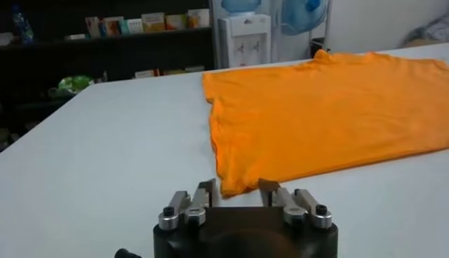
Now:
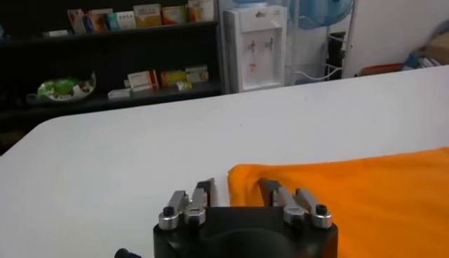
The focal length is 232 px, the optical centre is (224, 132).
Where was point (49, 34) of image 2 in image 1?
[70, 37]
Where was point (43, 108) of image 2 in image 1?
[62, 100]
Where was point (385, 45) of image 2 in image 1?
[362, 49]
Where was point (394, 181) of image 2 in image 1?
[284, 96]
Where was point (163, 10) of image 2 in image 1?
[166, 18]
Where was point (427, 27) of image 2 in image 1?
[398, 35]
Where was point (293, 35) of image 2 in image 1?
[277, 40]
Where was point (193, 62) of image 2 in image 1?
[192, 63]
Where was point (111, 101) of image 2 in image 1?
hidden
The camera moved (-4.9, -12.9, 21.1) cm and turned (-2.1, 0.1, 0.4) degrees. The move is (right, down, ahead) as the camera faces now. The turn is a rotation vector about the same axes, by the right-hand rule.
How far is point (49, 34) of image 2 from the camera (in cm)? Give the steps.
Match in image 1: (70, 37)
Lens distortion: small
Without the rotation = (70, 37) rotated by (2.1, -0.1, -0.4) degrees = (66, 28)
Disparity in x = 66 − 49 = 17 px
Pixels from centre = 66 − 224 = -158 px
Depth = (focal length × move right − pixels from centre × move ahead) ÷ disparity = (232 × (-4.9) − (-158) × 21.1) ÷ 17 = (-1136.8 − (-3333.8)) ÷ 17 = 2197 ÷ 17 = 129.2 cm
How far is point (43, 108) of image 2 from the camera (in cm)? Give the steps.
Match in image 1: (62, 100)
Lens distortion: small
Without the rotation = (62, 100) rotated by (2.1, -0.1, -0.4) degrees = (60, 92)
Disparity in x = 60 − 43 = 17 px
Pixels from centre = 60 − 224 = -164 px
Depth = (focal length × move right − pixels from centre × move ahead) ÷ disparity = (232 × (-4.9) − (-164) × 21.1) ÷ 17 = (-1136.8 − (-3460.4)) ÷ 17 = 2323.6 ÷ 17 = 136.7 cm
